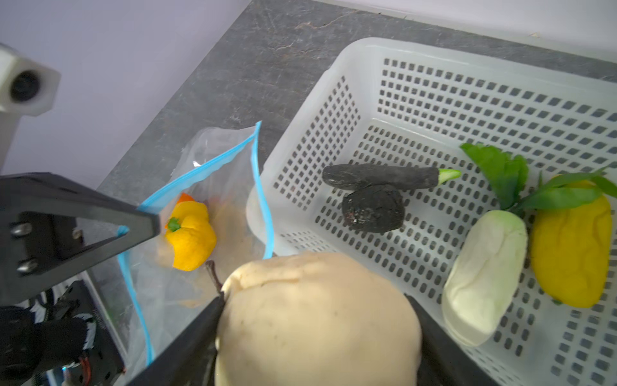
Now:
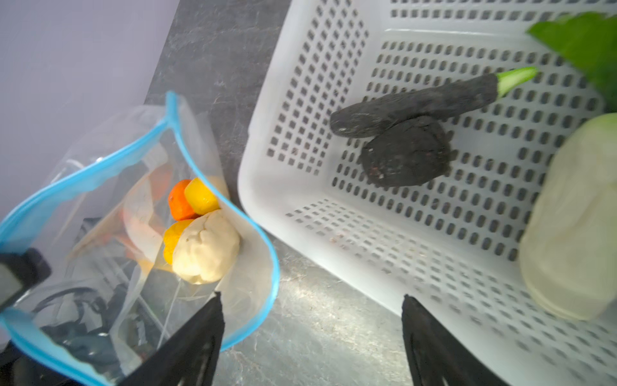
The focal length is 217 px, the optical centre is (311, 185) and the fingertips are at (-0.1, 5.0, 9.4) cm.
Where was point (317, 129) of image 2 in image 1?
[312, 176]
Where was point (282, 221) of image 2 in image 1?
[277, 239]
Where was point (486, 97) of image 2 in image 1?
[431, 182]
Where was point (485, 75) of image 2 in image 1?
[433, 167]
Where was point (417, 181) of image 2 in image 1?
[380, 230]
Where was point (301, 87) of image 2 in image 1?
[308, 143]
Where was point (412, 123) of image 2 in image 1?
[381, 188]
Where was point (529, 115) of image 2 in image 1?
[458, 200]
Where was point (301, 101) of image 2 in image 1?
[305, 153]
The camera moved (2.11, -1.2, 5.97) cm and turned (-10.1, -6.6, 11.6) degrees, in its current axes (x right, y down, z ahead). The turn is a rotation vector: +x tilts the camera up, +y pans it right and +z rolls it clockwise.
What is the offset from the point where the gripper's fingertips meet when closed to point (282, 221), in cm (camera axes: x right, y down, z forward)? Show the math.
In image 1: (277, 239)
Lens distortion: small
Without the rotation = (277, 239) rotated by (10.1, 6.6, -11.6) degrees = (310, 203)
Shift in x = 310 - 282 = 28 px
Pixels from centre = 310 - 311 = -1 px
Depth = (focal length * move right - pixels from centre * move ahead) / shift = (217 * 2.11 - (-1) * 5.97) / 28 = (457.87 - (-5.97)) / 28 = 463.84 / 28 = 16.6 cm
Right of the camera ~ -2.2 cm
Down from the camera ~ 2.6 cm
From the fingertips = (right, down, depth) - fingertips = (-2.2, 2.6, 16.6) - (-0.1, 5.0, 9.4) = (-2.1, -2.4, 7.2) cm
Is that point where the fingertips would close? no
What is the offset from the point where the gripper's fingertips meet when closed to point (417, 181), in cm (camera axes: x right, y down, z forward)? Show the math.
In image 1: (380, 230)
Lens distortion: small
Without the rotation = (380, 230) rotated by (10.1, 6.6, -11.6) degrees = (411, 175)
Shift in x = 411 - 417 = -6 px, too small to triangulate
Depth by eye ~ 17.5 cm
Right of the camera = (x - centre x) * depth / focal length = (417 - 311) * 17.5 / 217 = 8.5 cm
Down from the camera = (y - centre y) * depth / focal length = (181 - 185) * 17.5 / 217 = -0.3 cm
From the fingertips = (right, down, depth) - fingertips = (8.5, -0.3, 17.5) - (-0.1, 5.0, 9.4) = (8.6, -5.3, 8.1) cm
Is that point where the fingertips would close? no
